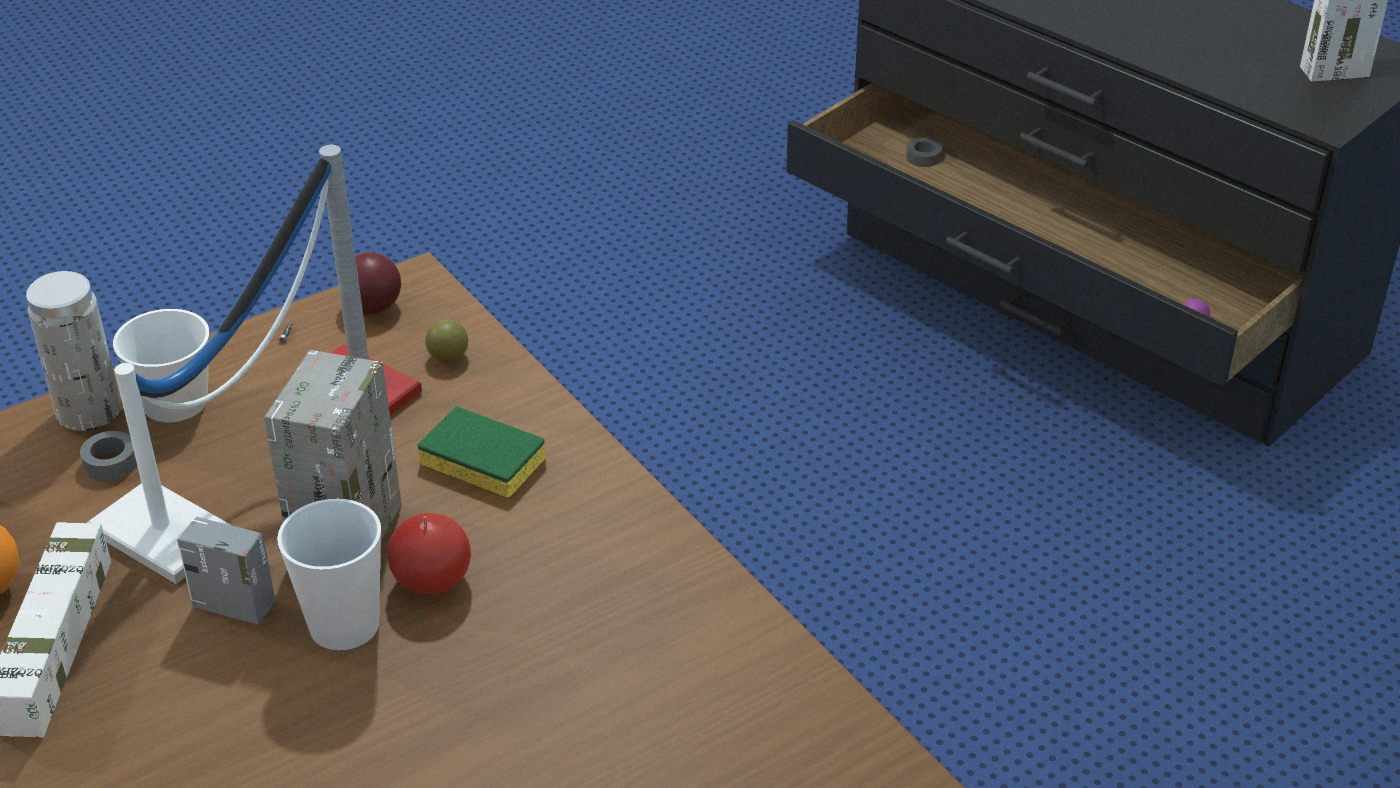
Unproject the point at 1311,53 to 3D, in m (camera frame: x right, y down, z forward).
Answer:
(0.829, -0.461, 2.710)

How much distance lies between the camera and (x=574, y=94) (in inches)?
145.02

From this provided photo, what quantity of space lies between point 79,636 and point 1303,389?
6.136 feet

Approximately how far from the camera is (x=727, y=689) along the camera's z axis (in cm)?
166.8

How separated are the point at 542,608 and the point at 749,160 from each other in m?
1.881

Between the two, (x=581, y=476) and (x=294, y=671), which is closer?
(x=294, y=671)

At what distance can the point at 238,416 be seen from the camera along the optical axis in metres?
1.942

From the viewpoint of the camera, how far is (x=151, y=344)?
1.952 m

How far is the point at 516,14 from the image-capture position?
3917 mm

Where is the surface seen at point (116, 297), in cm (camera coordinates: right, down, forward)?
(-93.4, -15.4, 320.1)

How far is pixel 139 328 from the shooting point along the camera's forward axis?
6.357ft

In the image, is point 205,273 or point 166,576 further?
point 205,273

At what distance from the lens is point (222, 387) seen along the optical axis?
1.800m

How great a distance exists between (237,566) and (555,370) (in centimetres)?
139.3

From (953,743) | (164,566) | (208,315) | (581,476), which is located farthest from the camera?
(208,315)

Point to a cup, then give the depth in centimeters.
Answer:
(337, 589), 164.5 centimeters

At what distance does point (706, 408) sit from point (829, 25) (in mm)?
1186

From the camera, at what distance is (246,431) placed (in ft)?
6.315
